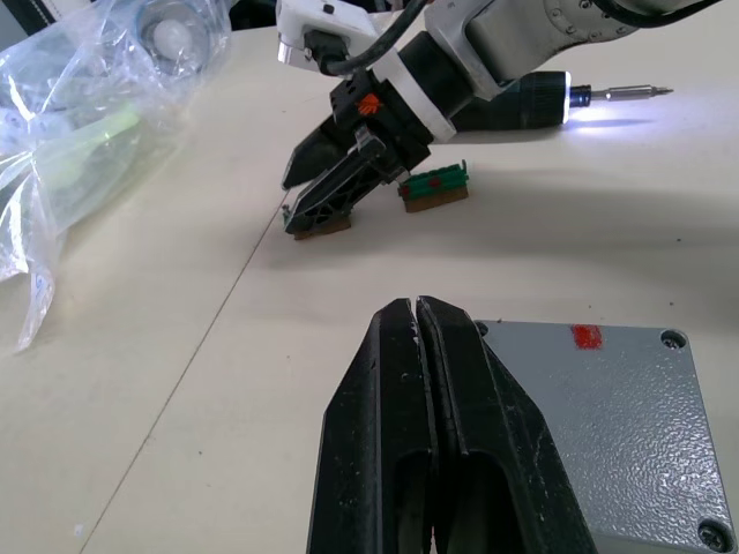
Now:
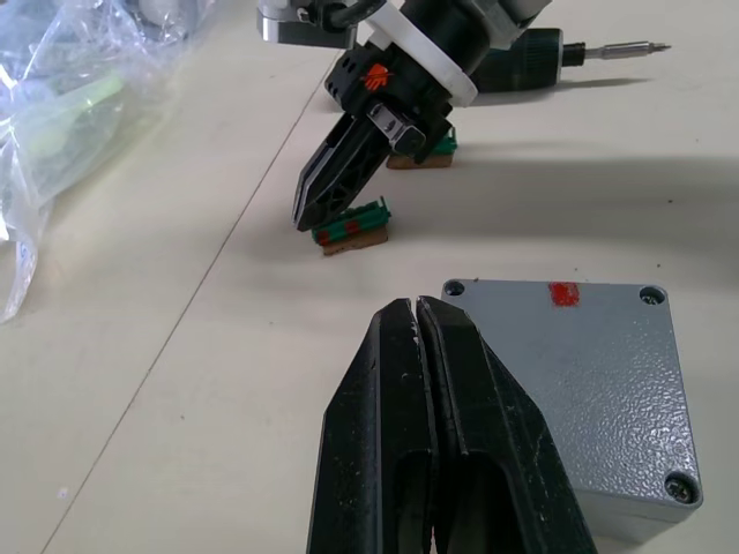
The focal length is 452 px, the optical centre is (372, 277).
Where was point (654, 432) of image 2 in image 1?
[684, 478]
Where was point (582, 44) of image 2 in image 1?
[588, 86]
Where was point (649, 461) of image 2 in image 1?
[681, 507]
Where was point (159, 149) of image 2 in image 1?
[173, 180]
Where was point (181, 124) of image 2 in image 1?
[194, 155]
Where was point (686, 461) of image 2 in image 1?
[717, 508]
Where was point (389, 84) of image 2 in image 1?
moved
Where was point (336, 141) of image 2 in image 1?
moved
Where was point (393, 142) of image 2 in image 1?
moved
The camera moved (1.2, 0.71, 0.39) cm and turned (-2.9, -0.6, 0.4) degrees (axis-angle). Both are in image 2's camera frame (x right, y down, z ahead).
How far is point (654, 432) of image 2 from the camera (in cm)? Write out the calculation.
Same point in image 1: (684, 478)
Lens distortion: small
With the camera's turn undone = (684, 478) rotated by (2.9, 0.6, -0.4) degrees = (686, 450)
Disparity in x = 686 - 654 = 32 px
Pixels from centre = 686 - 372 = 314 px
Depth = (focal length × move right - pixels from centre × move ahead) / disparity = (452 × 1.2 - 314 × 0.39) / 32 = (542.4 - 122.46) / 32 = 419.94 / 32 = 13.1 cm
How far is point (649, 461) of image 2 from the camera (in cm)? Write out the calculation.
Same point in image 1: (681, 507)
Lens distortion: small
With the camera's turn undone = (681, 507) rotated by (2.9, 0.6, -0.4) degrees = (682, 478)
Disparity in x = 682 - 649 = 33 px
Pixels from centre = 682 - 372 = 310 px
Depth = (focal length × move right - pixels from centre × move ahead) / disparity = (452 × 1.2 - 310 × 0.39) / 33 = (542.4 - 120.9) / 33 = 421.5 / 33 = 12.8 cm
